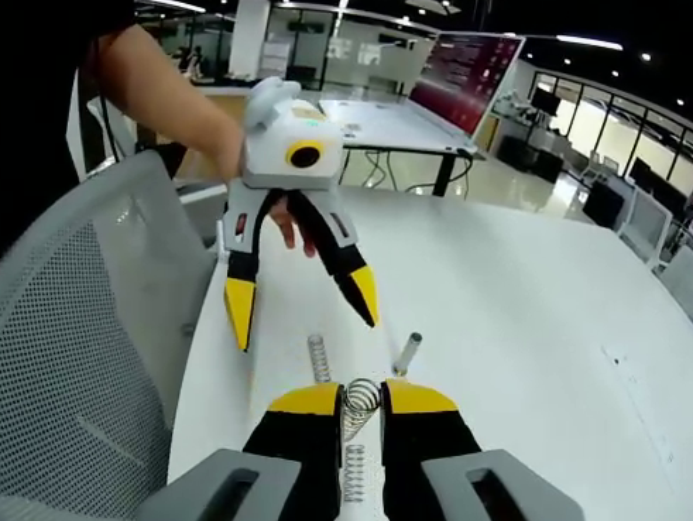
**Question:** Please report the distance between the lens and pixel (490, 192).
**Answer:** 301 cm

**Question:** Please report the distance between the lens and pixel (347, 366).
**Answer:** 28 cm

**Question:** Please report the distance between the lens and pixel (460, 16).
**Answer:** 374 cm

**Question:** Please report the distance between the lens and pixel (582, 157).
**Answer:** 387 cm

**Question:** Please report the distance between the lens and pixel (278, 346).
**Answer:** 29 cm

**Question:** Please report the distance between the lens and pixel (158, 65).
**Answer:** 22 cm

